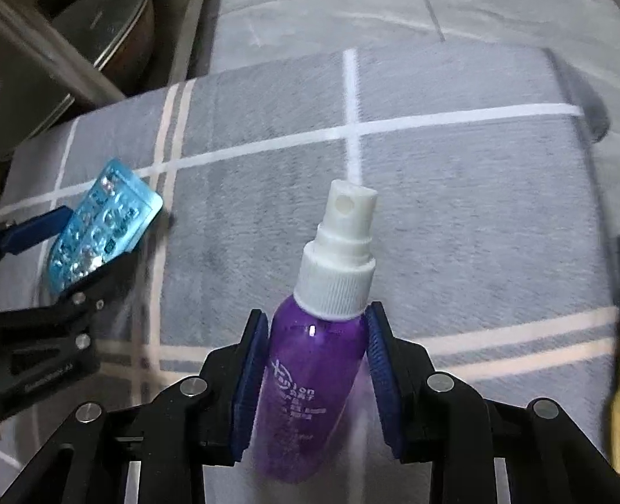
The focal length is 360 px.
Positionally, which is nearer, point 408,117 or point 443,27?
point 408,117

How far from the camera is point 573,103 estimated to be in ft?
0.507

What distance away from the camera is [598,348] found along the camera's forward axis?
0.125 meters

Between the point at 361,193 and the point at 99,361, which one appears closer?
the point at 361,193

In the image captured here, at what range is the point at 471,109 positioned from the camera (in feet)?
0.563

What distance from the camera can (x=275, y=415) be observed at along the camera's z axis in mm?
110

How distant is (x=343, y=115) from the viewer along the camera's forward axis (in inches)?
7.51

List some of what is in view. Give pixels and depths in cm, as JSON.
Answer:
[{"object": "grey checked worktop", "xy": [463, 207], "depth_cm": 16.2}]

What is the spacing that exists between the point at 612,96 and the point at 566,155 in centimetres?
43.4

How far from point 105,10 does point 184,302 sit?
0.396m

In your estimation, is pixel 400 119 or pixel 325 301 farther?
pixel 400 119

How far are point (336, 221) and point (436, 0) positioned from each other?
1.994ft

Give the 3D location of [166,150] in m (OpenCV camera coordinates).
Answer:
(-0.096, -0.067, 0.218)

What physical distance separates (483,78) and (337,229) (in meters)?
0.152

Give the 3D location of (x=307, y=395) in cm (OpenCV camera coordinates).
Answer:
(-0.1, 4.4, 10.4)

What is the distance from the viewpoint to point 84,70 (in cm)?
25.2

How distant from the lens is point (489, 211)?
0.158 metres

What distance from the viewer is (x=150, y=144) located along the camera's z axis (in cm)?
22.3
